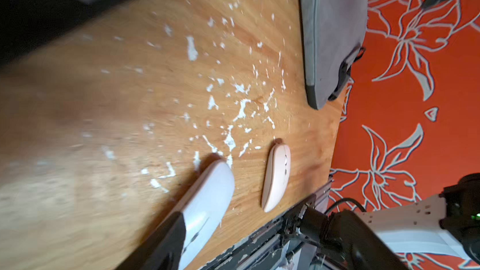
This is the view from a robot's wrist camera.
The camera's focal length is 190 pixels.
(1) Is the white mouse at (x=208, y=201) positioned to the left or right of the gripper in this frame?
A) left
B) right
Solution: A
(2) If I wanted my jaws lined up with the pink mouse at (x=276, y=177), how far would I slide sideways?
A) left 2.9 centimeters
B) right 2.9 centimeters
Solution: B
(3) Measured only along the gripper's pointing direction, how far away from the fingertips is the white mouse at (x=208, y=201)?
A) 4.7 centimeters
B) 7.3 centimeters
Solution: B
(4) How much does the wrist need to advance for the fingertips to be even with the pink mouse at (x=276, y=177)?
A) 17.0 centimeters
B) 30.0 centimeters
C) 5.5 centimeters
D) 9.6 centimeters
Solution: A
